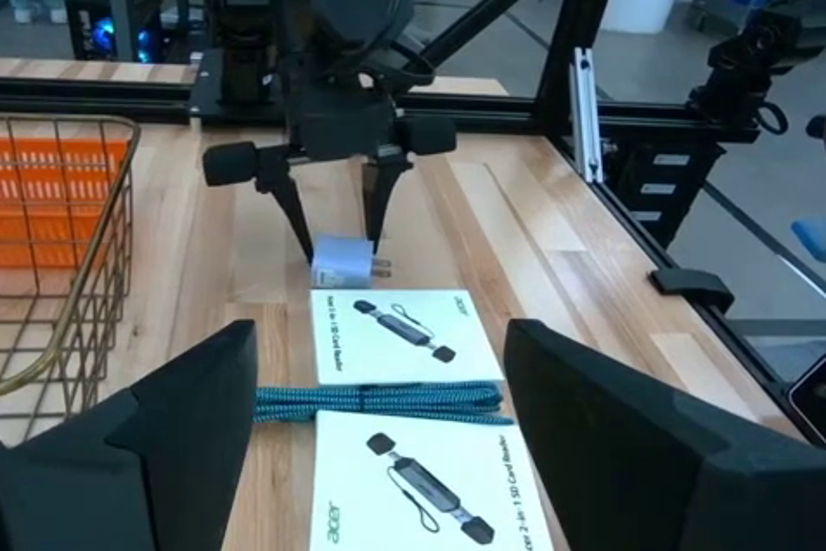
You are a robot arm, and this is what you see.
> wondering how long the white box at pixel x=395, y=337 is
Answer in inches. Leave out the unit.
4.5
